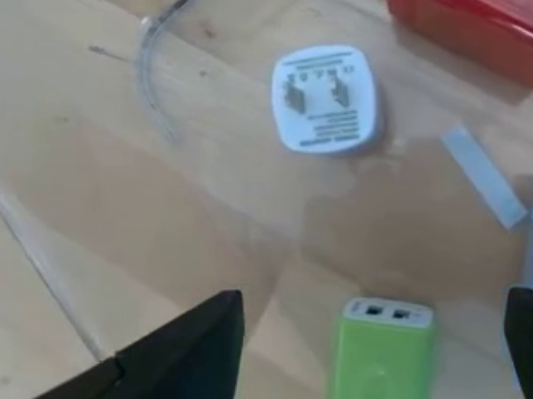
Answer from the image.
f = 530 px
(1) If this photo were placed immediately to the left of another photo, would the green charger at column 382, row 370 be closer to the join than to this photo's outer edge?
Solution: yes
(2) If you pan a magnifier upward starting at the photo's bottom edge, which of the green charger at column 382, row 370 or the white plug at column 327, row 116 does it pass over first?
Solution: the green charger
(3) If someone viewed this photo upside down, would the white plug at column 327, row 116 look higher than the green charger at column 382, row 370 to them?
Solution: no
